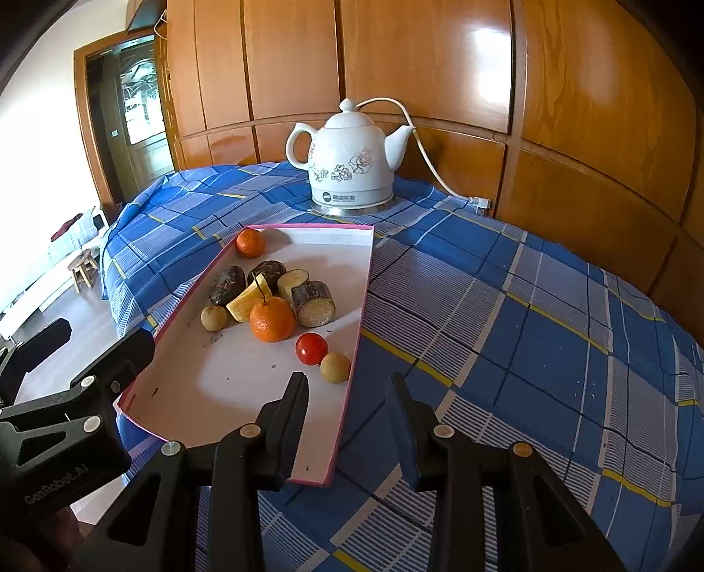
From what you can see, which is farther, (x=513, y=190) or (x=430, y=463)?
(x=513, y=190)

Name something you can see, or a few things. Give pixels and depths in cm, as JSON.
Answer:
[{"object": "smaller mandarin", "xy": [251, 242], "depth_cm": 33.0}, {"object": "cherry tomato", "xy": [311, 348], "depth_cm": 21.1}, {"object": "yellow wedge", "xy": [246, 299], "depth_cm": 23.8}, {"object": "longan", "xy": [335, 367], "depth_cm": 19.7}, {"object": "white floral electric kettle", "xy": [352, 159], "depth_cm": 36.8}]

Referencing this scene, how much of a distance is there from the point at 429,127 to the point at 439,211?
0.18 m

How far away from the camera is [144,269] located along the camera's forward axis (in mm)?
344

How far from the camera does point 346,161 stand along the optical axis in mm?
371

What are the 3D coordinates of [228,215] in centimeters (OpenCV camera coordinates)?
(-22.1, -17.2, 45.2)

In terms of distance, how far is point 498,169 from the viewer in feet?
1.29

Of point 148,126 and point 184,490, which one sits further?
point 148,126

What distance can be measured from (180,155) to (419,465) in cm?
171.3

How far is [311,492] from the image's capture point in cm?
14.8

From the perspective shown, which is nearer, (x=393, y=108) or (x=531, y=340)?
(x=531, y=340)

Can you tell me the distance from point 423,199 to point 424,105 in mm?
200

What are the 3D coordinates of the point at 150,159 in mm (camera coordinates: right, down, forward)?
(-2956, -2235, 2833)

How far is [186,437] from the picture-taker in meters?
0.17

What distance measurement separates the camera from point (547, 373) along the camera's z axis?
205 mm

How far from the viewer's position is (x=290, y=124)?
0.63 meters

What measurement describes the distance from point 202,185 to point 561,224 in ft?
3.03

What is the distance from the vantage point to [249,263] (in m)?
0.34
